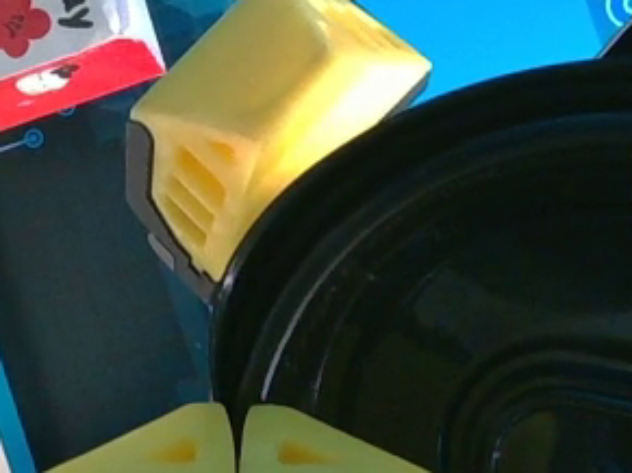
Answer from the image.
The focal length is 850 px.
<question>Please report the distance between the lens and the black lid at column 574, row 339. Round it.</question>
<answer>Looks like 10 centimeters.</answer>
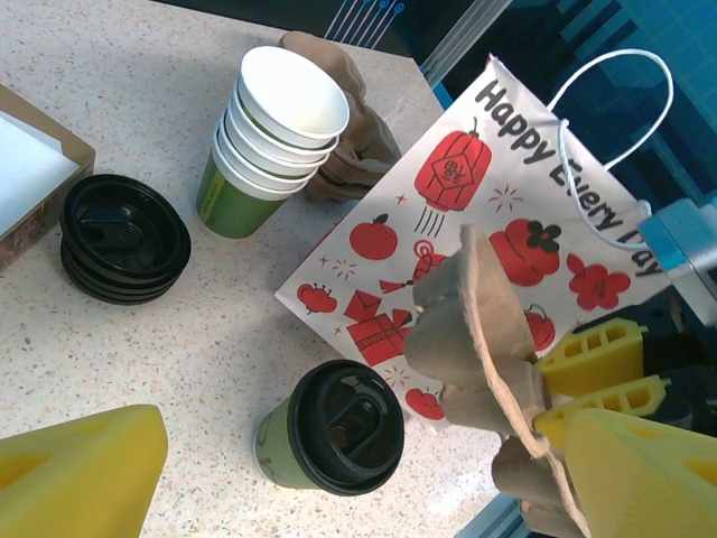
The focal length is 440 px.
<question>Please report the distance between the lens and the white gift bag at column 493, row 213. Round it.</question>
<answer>Looks like 28 centimeters.</answer>
